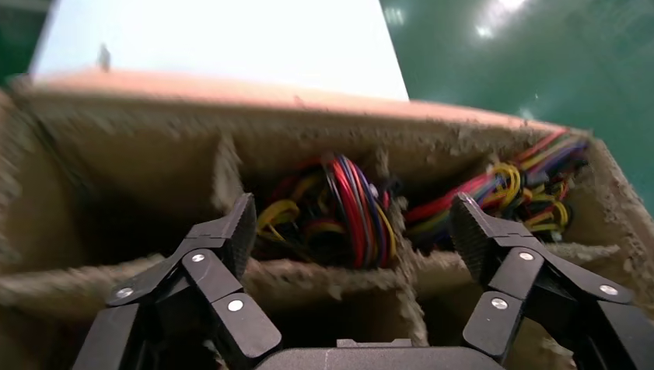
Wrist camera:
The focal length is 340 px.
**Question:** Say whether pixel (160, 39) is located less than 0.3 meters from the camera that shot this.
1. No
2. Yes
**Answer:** 1. No

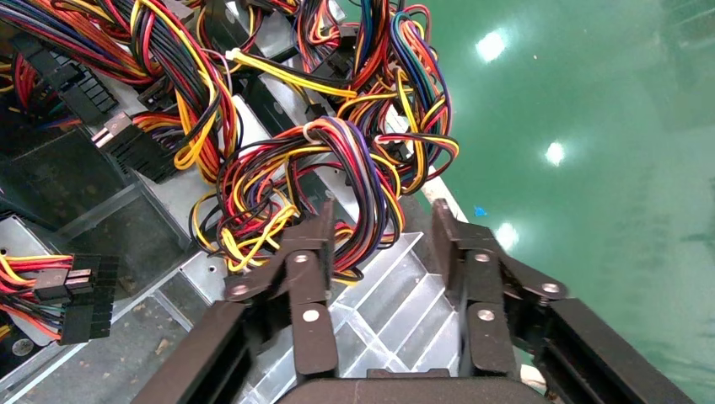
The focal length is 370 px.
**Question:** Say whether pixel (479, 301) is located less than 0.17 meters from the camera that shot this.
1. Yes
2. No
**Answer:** 1. Yes

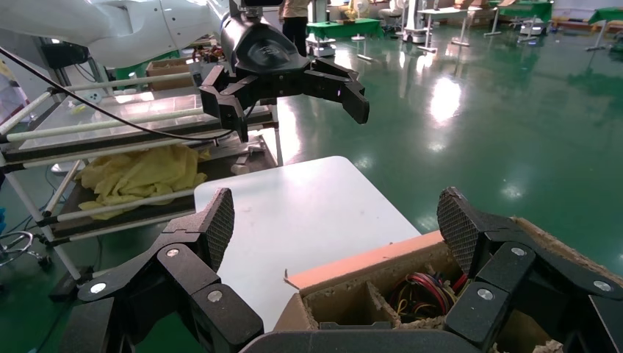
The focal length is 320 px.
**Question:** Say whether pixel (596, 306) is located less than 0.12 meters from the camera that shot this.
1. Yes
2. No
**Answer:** 1. Yes

